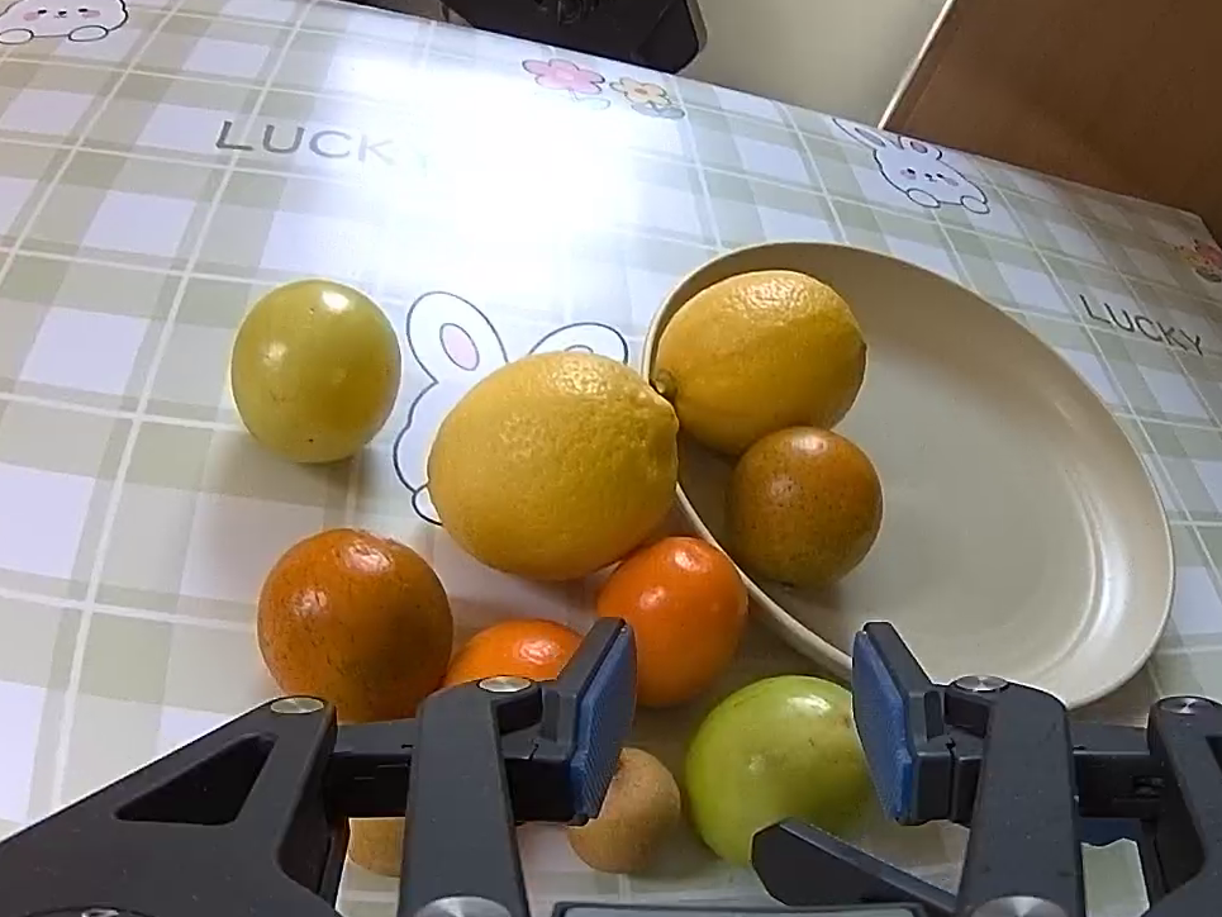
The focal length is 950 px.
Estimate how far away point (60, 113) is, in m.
0.285
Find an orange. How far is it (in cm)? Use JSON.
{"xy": [679, 589], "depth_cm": 21.3}
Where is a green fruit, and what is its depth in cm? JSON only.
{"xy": [776, 749], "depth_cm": 19.1}
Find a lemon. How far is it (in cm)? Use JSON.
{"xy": [552, 469], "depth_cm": 20.5}
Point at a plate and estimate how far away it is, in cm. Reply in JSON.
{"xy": [1023, 555], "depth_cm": 31.4}
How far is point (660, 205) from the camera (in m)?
0.383
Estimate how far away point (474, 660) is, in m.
0.189
